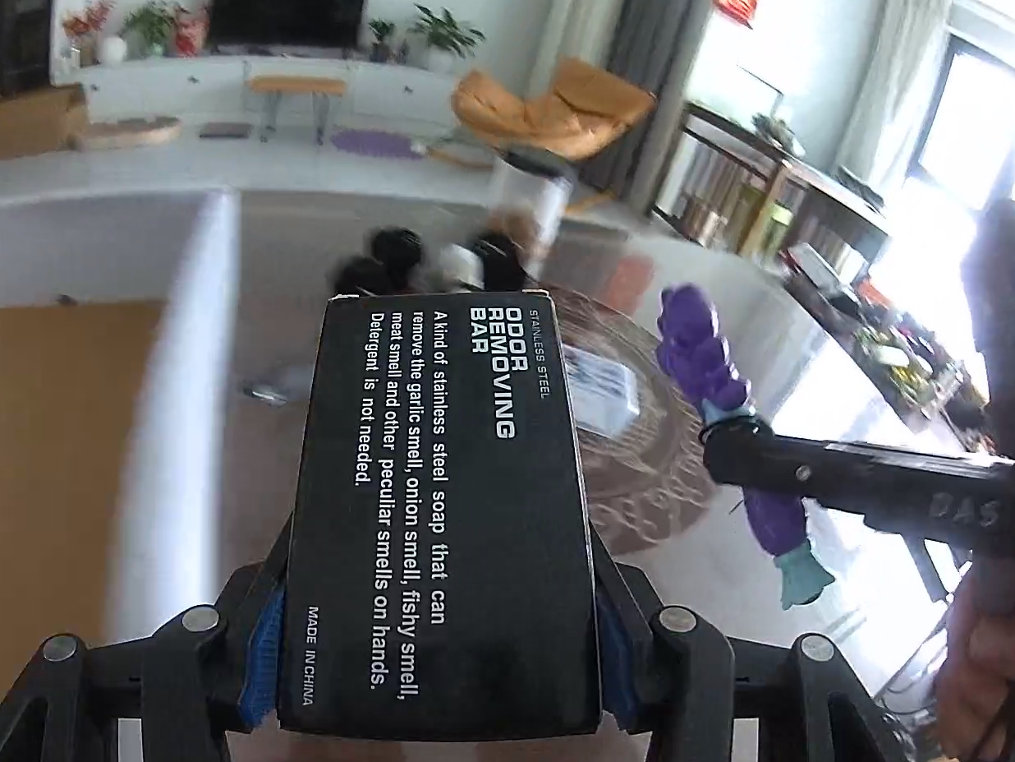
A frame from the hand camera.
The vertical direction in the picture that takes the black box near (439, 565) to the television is up.
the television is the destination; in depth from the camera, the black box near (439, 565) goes farther
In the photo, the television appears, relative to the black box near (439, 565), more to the left.
